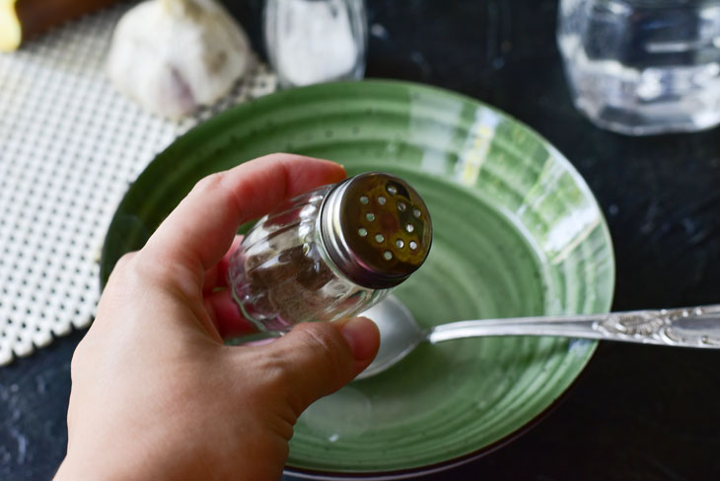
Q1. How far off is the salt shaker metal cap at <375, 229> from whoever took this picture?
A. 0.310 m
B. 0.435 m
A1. A.

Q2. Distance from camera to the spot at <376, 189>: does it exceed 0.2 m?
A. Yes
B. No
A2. A.

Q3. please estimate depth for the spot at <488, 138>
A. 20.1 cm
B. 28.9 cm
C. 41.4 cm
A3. C.

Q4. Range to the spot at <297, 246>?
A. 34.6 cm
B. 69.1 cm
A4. A.

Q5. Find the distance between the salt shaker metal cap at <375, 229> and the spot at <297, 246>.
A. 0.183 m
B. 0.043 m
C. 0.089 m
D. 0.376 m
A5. B.

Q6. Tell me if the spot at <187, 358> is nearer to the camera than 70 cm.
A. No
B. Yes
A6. B.

